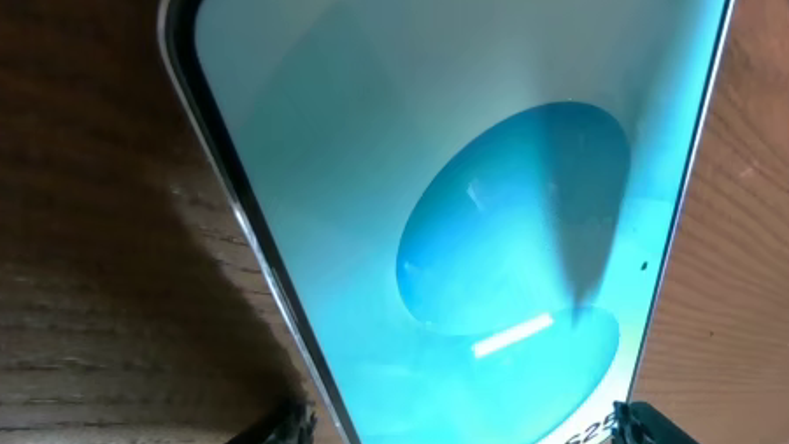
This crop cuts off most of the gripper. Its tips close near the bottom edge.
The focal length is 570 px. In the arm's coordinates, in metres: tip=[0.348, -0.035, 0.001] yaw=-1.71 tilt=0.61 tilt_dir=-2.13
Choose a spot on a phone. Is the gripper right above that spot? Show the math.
Phone: at (440, 67)
Where the gripper would land: (424, 397)
Error right in the image ≈ 0.003 m
Error up in the image ≈ 0.060 m
Image right, in the arm's axes = (cos(yaw), sin(yaw)) = (cos(-1.71), sin(-1.71)) = (-0.139, -0.990)
Image up, in the arm's axes = (-sin(yaw), cos(yaw)) = (0.990, -0.139)
Move = error right * image right + error up * image up = 0.003 * (-0.139, -0.990) + 0.060 * (0.990, -0.139) = (0.059, -0.011) m
Target = tip + move = (0.348, -0.035) + (0.059, -0.011) = (0.407, -0.046) m
Distance to move = sqrt(0.059^2 + (-0.011)^2) = 0.060 m
Lined up (within 0.02 m)? 0.060 >= 0.02, so no
